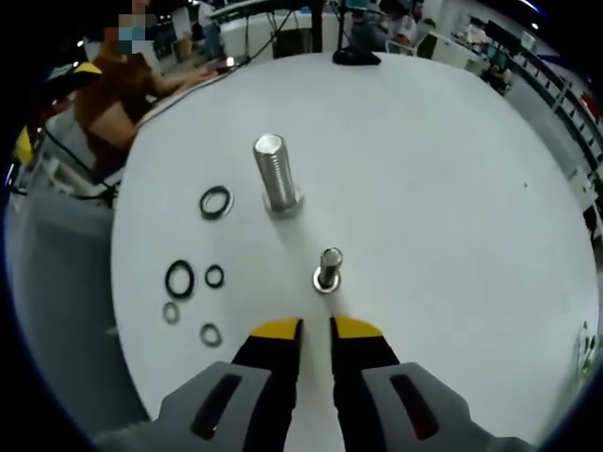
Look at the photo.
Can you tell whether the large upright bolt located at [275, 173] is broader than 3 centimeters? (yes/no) no
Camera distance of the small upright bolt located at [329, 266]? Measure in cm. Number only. 9.1
